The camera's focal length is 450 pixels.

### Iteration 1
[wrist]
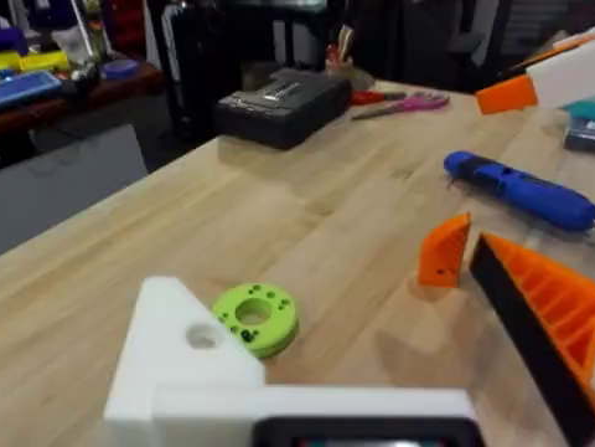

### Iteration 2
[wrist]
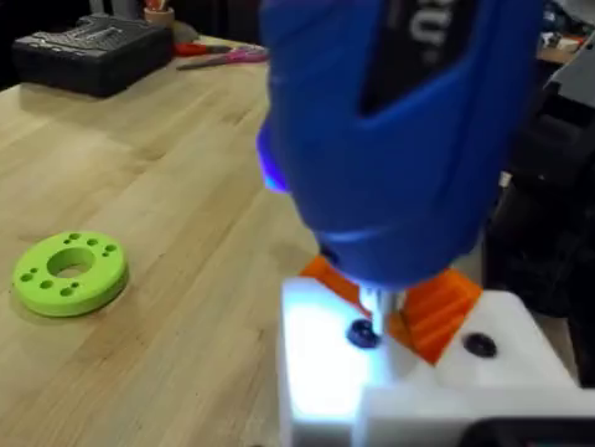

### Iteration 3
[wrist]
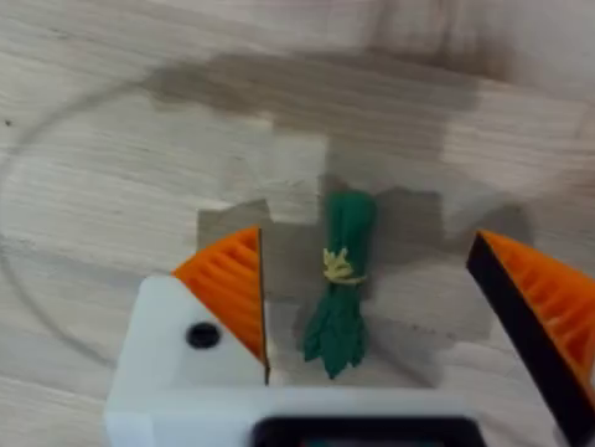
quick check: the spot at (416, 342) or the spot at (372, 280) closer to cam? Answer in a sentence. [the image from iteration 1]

Between the spot at (416, 342) and the spot at (372, 280), the one that comes first in depth is the spot at (416, 342).

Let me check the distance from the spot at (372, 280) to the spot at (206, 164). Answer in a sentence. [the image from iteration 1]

The distance from the spot at (372, 280) to the spot at (206, 164) is 37.8 cm.

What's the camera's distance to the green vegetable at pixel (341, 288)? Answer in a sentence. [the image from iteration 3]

The camera's distance to the green vegetable at pixel (341, 288) comes out to 23.8 cm.

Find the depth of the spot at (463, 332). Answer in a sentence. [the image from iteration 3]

The range from the camera to the spot at (463, 332) is 26.5 cm.

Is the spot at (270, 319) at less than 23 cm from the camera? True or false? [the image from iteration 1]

False.

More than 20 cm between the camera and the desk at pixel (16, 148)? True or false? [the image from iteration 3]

True.

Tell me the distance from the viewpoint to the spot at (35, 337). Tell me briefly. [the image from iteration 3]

The scene depth at the spot at (35, 337) is 26.0 cm.

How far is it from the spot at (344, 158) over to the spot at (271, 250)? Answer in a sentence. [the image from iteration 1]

The spot at (344, 158) and the spot at (271, 250) are 25.7 cm apart.

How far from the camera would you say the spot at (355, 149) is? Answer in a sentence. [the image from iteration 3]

The camera sees the spot at (355, 149) at a depth of 24.1 cm.

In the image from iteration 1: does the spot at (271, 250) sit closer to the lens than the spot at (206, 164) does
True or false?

True.

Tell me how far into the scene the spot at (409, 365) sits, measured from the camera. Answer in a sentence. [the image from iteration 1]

The distance from the camera to the spot at (409, 365) is 42.1 cm.

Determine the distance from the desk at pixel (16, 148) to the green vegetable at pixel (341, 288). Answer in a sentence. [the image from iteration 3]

A straight line from the desk at pixel (16, 148) to the green vegetable at pixel (341, 288) would be 19.1 cm long.

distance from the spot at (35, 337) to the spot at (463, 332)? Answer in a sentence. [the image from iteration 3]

The estimated distance from the spot at (463, 332) to the spot at (35, 337) is 25.3 cm.

